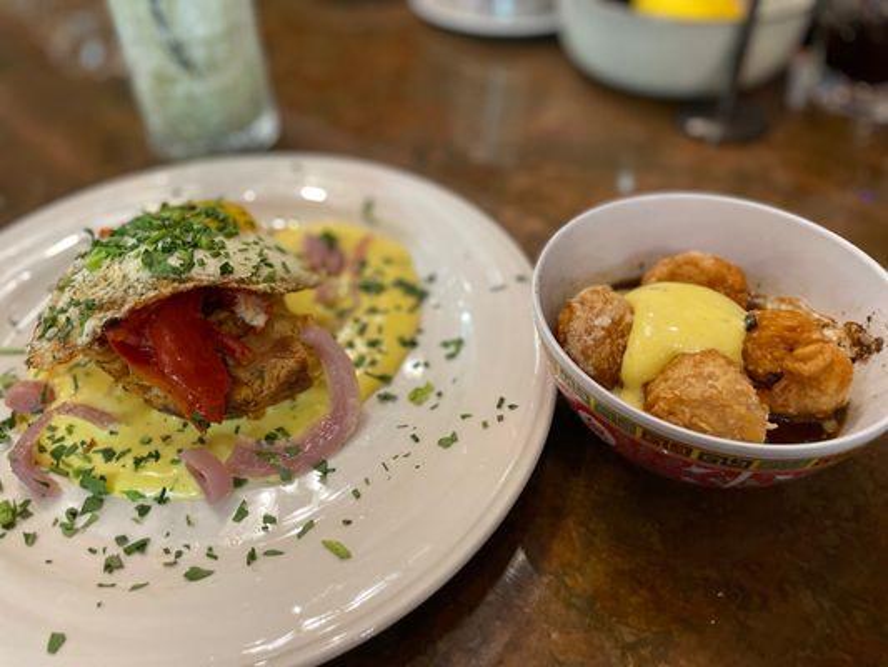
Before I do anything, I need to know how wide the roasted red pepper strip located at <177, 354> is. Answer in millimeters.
35

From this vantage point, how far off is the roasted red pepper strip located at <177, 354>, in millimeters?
452

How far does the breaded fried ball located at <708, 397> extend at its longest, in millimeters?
42

